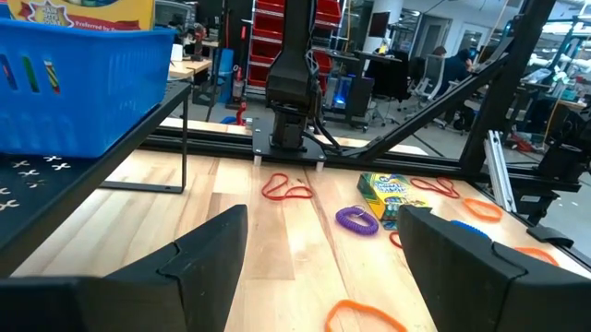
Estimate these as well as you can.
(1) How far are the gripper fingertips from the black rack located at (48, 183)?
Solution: About 110 mm
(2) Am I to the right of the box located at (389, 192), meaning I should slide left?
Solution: No
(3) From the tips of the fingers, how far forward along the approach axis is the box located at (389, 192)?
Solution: About 296 mm
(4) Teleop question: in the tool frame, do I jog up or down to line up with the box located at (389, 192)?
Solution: Down
